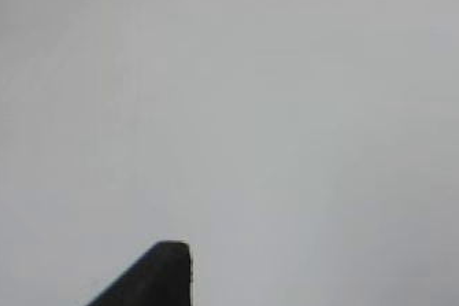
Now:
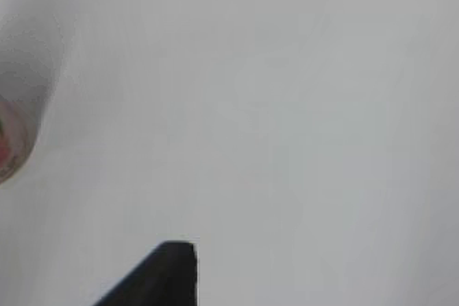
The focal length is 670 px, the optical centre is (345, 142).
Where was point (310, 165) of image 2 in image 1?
[174, 66]
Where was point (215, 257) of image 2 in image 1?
[82, 137]
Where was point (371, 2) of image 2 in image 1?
out of view
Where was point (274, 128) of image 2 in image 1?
[142, 39]
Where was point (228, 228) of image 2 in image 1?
[95, 115]
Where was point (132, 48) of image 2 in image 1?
out of view
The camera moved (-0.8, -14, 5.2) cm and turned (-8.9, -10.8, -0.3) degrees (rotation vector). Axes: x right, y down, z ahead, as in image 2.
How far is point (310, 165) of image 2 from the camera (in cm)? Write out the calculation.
Same point in image 1: (174, 66)
Lens distortion: small
With the camera's turn undone = (174, 66) rotated by (8.9, 10.8, 0.3) degrees = (302, -39)
Parallax in y = -39 - 165 = -204 px
Pixels from centre = -39 - 142 = -181 px
Depth = (focal length * move down - pixels from centre * move ahead) / parallax = (670 * (-14) - (-181) * 5.2) / (-204) = (-9380 - (-941.2)) / (-204) = -8438.8 / (-204) = 41.4 cm
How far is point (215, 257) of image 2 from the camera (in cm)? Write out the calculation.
Same point in image 1: (82, 137)
Lens distortion: small
With the camera's turn undone = (82, 137) rotated by (8.9, 10.8, 0.3) degrees = (217, 34)
Parallax in y = 34 - 257 = -223 px
Pixels from centre = 34 - 142 = -108 px
Depth = (focal length * move down - pixels from centre * move ahead) / parallax = (670 * (-14) - (-108) * 5.2) / (-223) = (-9380 - (-561.6)) / (-223) = -8818.4 / (-223) = 39.5 cm
